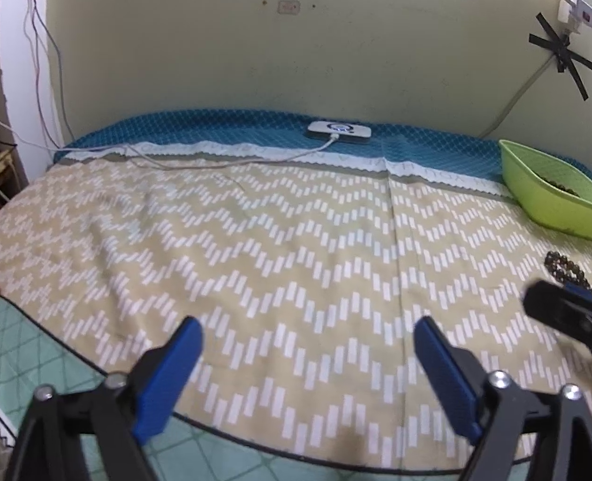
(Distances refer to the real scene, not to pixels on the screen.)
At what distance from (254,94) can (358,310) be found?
0.43 metres

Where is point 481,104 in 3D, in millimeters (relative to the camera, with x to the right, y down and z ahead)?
(323, -243, 391)

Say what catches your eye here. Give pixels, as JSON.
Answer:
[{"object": "basket", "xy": [557, 204]}, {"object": "bracelet", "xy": [566, 272]}]

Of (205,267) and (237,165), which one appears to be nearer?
(205,267)

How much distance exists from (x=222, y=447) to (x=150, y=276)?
0.13m

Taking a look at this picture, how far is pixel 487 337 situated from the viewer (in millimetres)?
148

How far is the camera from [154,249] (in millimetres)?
216

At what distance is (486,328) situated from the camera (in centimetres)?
15.4

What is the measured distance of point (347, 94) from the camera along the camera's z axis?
0.44m

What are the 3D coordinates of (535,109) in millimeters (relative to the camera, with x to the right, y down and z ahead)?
(445, -253, 363)

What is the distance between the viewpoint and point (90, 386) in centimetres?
12.4

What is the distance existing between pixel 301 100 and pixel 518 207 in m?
0.38

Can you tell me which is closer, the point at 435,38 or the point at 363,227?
the point at 363,227

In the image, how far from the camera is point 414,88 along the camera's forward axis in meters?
0.41

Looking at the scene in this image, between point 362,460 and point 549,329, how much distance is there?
6.51 inches

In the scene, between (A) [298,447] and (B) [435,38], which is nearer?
(A) [298,447]

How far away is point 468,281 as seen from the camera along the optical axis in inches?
7.38

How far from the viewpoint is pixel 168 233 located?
0.23 m
